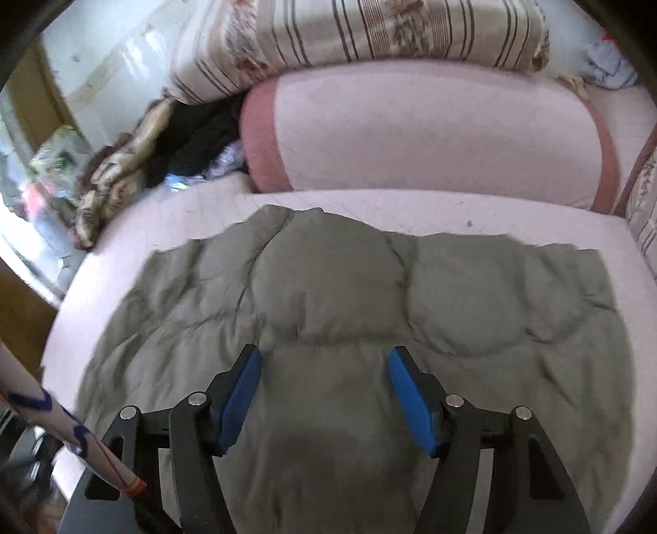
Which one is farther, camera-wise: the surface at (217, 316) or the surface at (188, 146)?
The surface at (188, 146)

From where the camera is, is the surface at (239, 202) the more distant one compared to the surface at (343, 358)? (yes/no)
Yes

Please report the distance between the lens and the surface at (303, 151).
38.6 centimeters

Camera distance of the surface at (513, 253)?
14.0 centimeters

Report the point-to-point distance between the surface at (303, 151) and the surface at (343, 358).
37.4 centimeters

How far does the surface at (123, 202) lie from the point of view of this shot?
51.8 centimeters

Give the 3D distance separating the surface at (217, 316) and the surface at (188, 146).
55.2 centimeters

